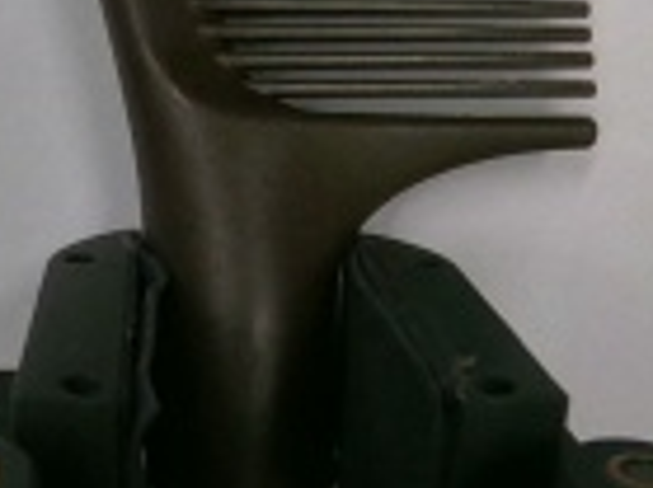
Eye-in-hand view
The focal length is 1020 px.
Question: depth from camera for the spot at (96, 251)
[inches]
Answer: 3.7 inches

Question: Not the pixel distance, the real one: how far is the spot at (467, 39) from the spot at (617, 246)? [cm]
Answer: 3.1 centimeters

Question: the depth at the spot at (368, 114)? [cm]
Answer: 9.6 centimeters

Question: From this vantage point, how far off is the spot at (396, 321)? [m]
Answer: 0.084 meters

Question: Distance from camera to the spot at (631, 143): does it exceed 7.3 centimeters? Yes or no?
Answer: Yes

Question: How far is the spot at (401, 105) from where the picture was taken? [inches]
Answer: 3.8 inches

